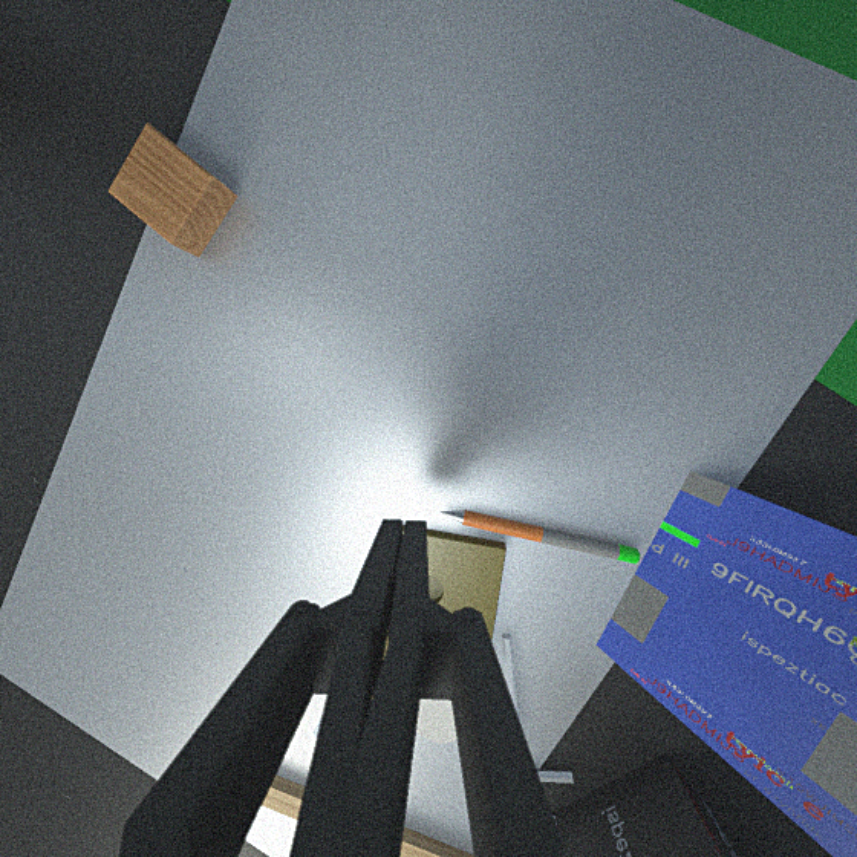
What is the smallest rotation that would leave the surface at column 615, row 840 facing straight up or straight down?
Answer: 90°
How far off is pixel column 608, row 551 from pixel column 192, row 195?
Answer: 27.2 cm
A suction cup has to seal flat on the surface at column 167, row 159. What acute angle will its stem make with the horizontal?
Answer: 90°
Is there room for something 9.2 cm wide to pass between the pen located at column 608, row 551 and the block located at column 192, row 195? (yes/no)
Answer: Yes
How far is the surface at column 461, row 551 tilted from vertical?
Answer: 90°
